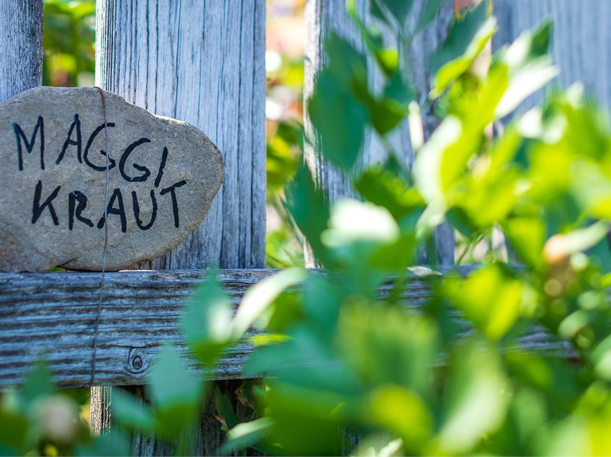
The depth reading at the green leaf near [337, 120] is 58 cm.
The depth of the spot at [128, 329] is 80 cm.
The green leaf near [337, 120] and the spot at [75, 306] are 27 cm apart.
